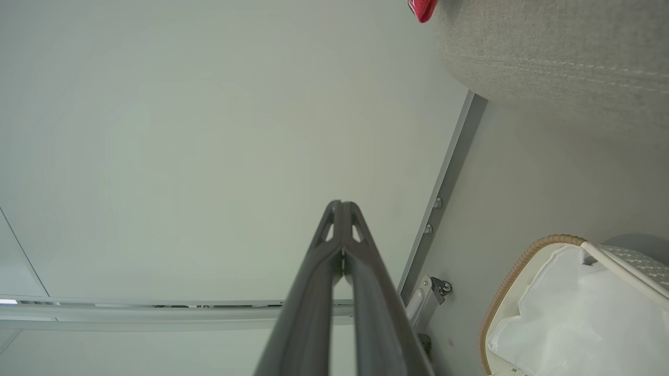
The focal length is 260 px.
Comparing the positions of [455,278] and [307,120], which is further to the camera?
[455,278]

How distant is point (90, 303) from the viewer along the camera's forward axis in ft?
2.52

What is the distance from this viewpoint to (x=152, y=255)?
72.9cm

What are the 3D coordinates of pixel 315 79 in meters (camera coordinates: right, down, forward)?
(-0.041, -0.245, 0.578)

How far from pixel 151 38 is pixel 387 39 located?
48.8cm

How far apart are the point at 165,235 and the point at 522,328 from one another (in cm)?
84.2

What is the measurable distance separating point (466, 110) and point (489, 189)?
209mm

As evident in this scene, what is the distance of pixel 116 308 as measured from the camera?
74.5 centimetres

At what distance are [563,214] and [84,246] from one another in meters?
1.14

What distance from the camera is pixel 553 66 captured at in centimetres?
17.0

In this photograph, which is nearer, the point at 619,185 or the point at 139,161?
the point at 619,185

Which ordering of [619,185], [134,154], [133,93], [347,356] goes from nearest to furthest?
1. [619,185]
2. [133,93]
3. [134,154]
4. [347,356]

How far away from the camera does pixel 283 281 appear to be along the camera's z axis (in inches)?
33.55

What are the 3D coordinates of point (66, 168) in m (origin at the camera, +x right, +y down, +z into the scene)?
(-0.634, -0.045, 0.577)

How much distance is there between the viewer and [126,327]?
0.70 meters

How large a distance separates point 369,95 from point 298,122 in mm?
181

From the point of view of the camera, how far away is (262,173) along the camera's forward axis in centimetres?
66.4

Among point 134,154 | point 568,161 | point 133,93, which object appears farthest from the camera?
point 134,154

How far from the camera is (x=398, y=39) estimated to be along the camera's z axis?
556 mm

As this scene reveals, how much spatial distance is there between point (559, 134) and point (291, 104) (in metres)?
0.55

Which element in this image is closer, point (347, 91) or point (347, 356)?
point (347, 91)

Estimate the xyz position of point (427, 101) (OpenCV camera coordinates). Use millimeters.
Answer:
(231, -213, 628)

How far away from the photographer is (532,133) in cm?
52.7
